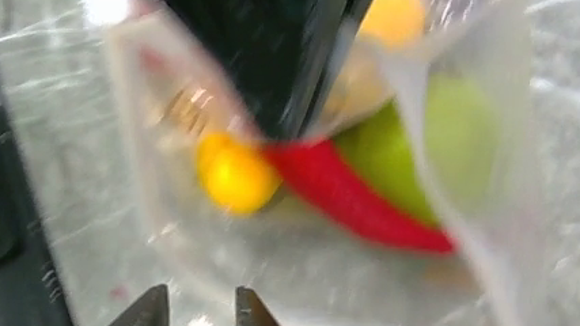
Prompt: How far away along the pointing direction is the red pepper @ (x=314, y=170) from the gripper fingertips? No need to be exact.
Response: 8cm

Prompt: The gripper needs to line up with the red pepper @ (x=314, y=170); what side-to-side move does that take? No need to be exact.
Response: 4cm to the right

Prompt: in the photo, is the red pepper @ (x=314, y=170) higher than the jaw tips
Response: yes

